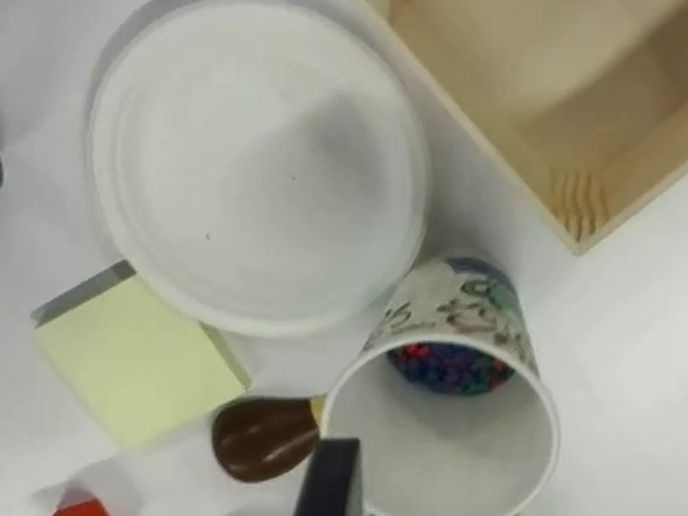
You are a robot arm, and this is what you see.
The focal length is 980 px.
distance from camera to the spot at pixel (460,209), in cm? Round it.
About 44 cm.

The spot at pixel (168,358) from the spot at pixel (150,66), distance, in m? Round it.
It's about 0.14 m.

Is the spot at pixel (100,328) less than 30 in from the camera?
yes

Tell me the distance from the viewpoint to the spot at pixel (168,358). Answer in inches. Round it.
Roughly 19 in from the viewpoint.

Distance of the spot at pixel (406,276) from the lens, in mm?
It's 437 mm away.

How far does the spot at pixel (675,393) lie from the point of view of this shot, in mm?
About 458 mm.

